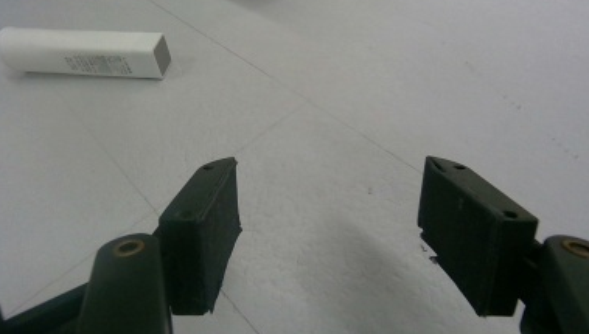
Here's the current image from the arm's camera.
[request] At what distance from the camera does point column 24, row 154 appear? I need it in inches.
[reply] It's roughly 6.4 inches from the lens.
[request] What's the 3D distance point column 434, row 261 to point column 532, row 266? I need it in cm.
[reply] Around 6.3 centimetres.
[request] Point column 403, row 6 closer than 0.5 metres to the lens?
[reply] Yes
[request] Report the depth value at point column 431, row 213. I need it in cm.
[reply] 9.2 centimetres.
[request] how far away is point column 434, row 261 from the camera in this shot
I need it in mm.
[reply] It's 124 millimetres away.
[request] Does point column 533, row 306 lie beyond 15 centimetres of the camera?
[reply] No
